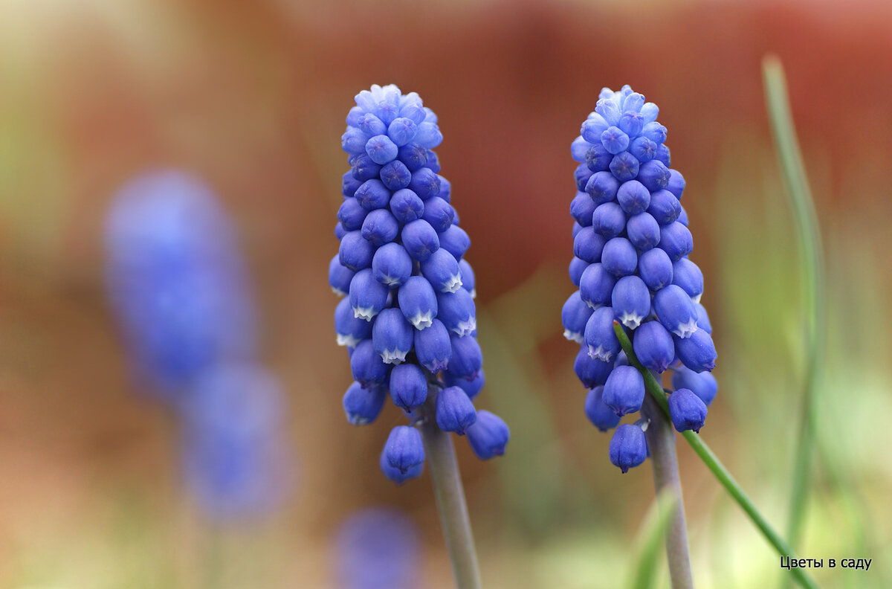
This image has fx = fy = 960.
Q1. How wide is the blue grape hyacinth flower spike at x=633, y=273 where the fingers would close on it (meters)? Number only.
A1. 0.015

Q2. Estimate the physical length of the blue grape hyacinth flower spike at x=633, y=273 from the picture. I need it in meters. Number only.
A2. 0.042

